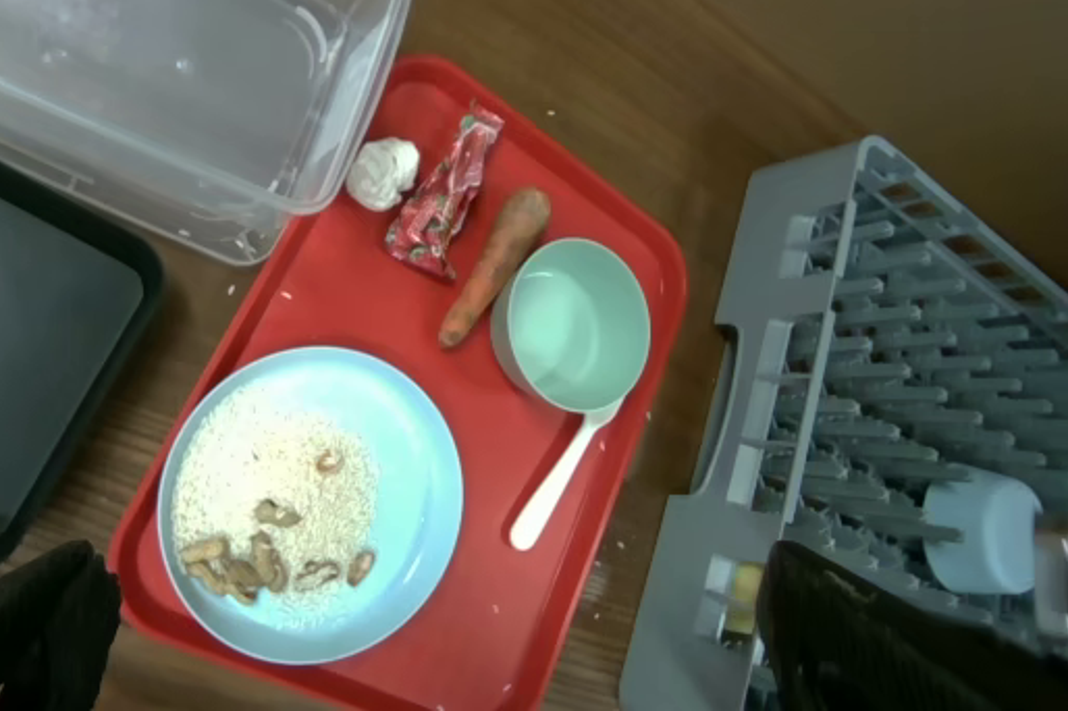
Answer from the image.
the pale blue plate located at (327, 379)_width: 18 centimetres
